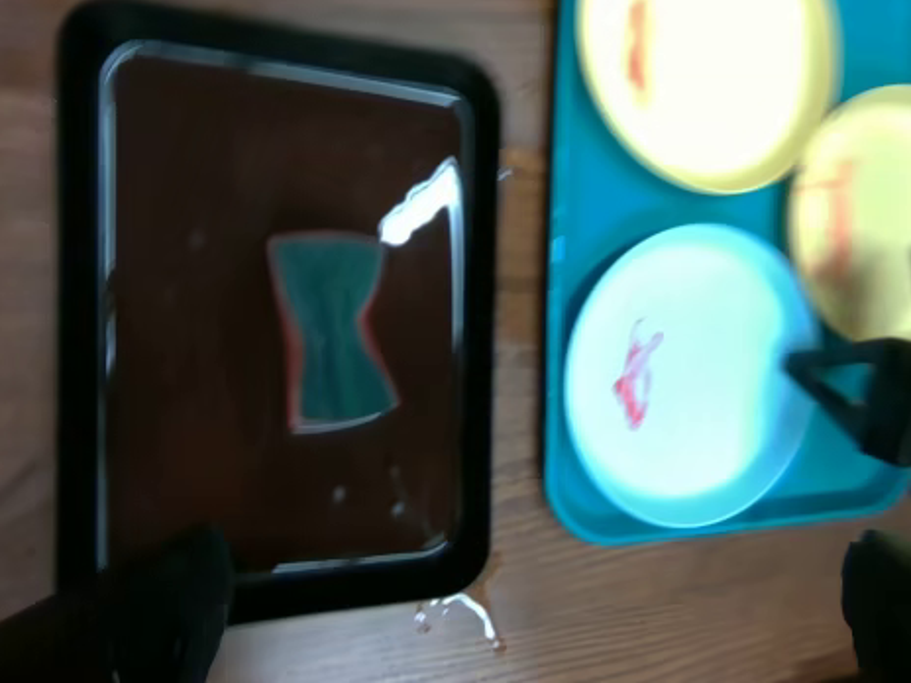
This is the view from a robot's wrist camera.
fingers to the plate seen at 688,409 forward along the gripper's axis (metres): 0.275
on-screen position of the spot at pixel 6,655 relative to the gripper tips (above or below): below
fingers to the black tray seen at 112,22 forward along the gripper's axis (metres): 0.236
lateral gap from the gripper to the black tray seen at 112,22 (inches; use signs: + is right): -7.4
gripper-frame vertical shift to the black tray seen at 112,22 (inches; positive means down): -2.8
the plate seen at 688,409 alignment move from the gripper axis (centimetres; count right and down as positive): [9.5, 15.3]
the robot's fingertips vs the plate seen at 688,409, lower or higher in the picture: lower
